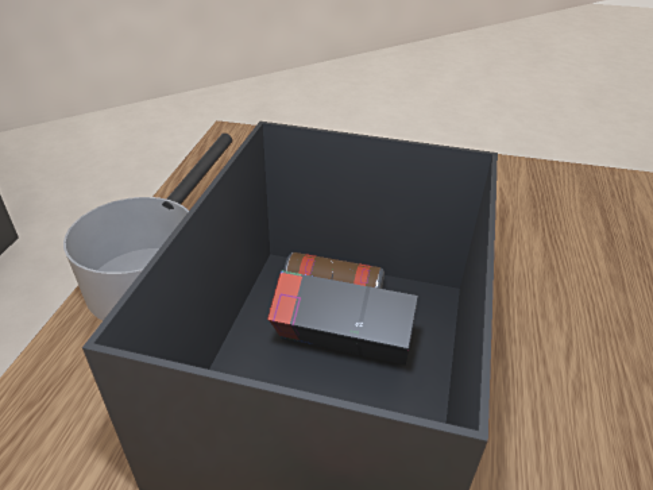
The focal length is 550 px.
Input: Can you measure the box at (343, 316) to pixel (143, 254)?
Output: Around 37.6 cm
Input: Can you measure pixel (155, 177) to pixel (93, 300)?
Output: Around 158.3 cm
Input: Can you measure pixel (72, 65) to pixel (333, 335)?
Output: Around 239.3 cm
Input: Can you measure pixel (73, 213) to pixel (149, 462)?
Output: Around 170.8 cm
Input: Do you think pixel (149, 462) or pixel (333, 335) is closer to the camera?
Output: Pixel (149, 462)
